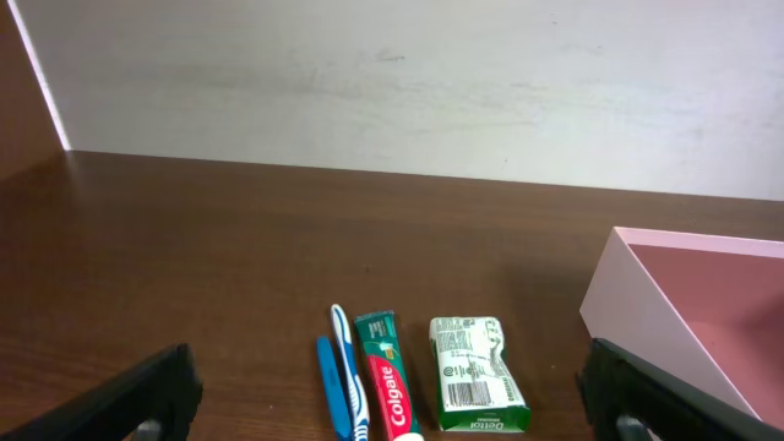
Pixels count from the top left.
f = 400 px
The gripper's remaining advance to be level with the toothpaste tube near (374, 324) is 187 millimetres.
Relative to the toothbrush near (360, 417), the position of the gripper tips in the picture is higher.
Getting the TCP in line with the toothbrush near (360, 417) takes 20 millimetres to the left and 149 millimetres down.
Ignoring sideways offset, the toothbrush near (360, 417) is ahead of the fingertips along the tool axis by 100 millimetres.
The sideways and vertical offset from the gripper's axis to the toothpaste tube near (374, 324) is 16 millimetres to the left and 148 millimetres down.
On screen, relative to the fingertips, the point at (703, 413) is lower.
